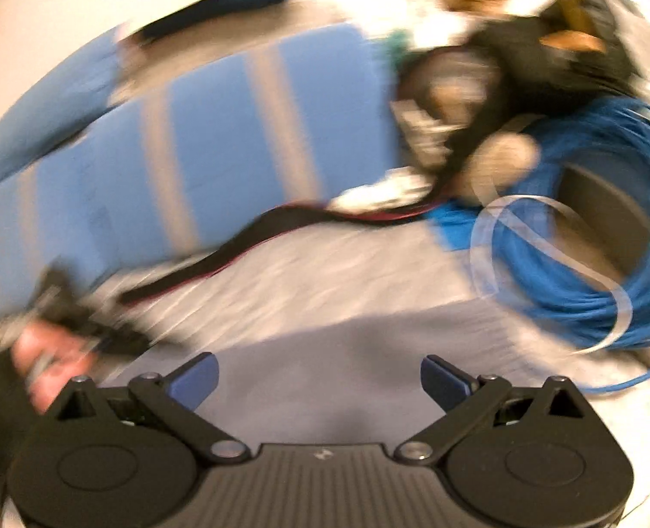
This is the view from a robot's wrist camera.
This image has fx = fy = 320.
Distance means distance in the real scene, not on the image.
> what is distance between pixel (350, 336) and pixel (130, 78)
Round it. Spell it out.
Sixty-nine centimetres.
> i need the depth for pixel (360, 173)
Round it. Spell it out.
Fifty centimetres.
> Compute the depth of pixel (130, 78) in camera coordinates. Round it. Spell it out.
Fifty-one centimetres.
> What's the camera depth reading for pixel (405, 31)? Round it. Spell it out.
Forty-three centimetres.
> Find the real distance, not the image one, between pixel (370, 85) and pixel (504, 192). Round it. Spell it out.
Twenty-seven centimetres.
